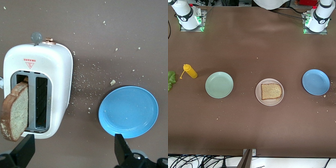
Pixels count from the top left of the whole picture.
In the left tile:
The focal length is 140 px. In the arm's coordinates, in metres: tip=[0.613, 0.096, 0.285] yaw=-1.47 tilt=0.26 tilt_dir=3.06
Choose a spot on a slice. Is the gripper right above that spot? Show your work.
Slice: pixel (14, 113)
Spot straight below the gripper: (84, 74)
Gap right in the picture ~ -0.122 m
Gap up in the picture ~ -0.016 m
Picture right, in the arm's axes = (cos(yaw), sin(yaw)) = (cos(-1.47), sin(-1.47)) = (0.101, -0.995)
Picture up, in the arm's axes = (-sin(yaw), cos(yaw)) = (0.995, 0.101)
Move = gap right * picture right + gap up * picture up = -0.122 * (0.101, -0.995) + (-0.016) * (0.995, 0.101) = (-0.028, 0.120) m
Goal = tip + move = (0.613, 0.096) + (-0.028, 0.120) = (0.585, 0.216) m
Length of the move = sqrt((-0.028)**2 + 0.120**2) = 0.123 m
Lined up (within 0.02 m)? 0.123 >= 0.02, so no
